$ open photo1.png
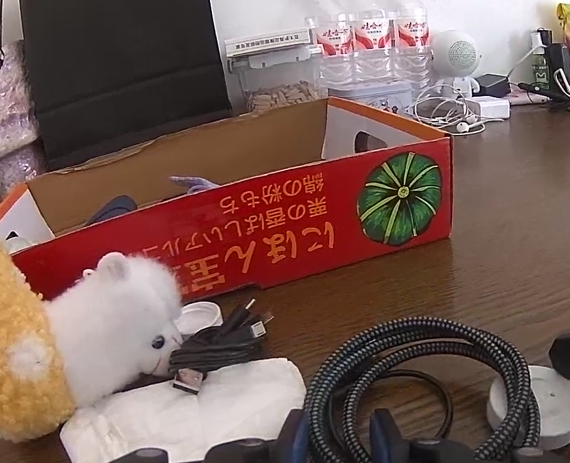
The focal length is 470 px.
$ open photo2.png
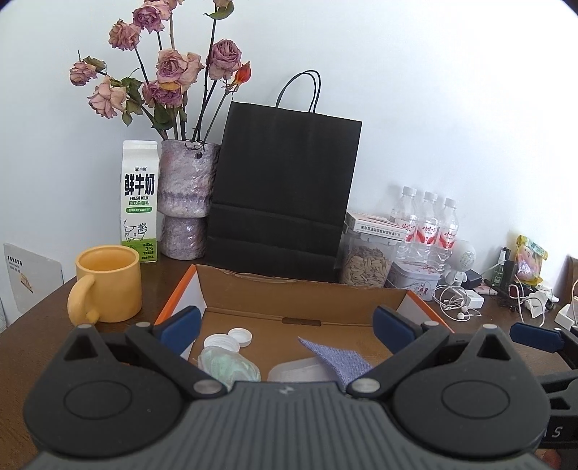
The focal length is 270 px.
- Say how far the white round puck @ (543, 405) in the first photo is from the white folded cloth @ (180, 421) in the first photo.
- 14.3 centimetres
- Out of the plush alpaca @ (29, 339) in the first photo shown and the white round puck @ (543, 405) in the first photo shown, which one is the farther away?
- the plush alpaca
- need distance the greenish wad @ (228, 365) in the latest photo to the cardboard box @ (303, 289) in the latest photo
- 18.6 centimetres
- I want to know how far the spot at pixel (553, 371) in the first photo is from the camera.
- 16.3 centimetres
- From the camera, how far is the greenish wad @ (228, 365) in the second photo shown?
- 20.6 centimetres
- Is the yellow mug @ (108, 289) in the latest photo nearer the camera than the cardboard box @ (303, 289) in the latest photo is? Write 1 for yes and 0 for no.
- 1
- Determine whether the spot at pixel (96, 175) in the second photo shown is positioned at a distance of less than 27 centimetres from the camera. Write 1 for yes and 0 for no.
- 0
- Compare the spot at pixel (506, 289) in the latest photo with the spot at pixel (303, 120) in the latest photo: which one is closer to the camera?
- the spot at pixel (303, 120) in the latest photo
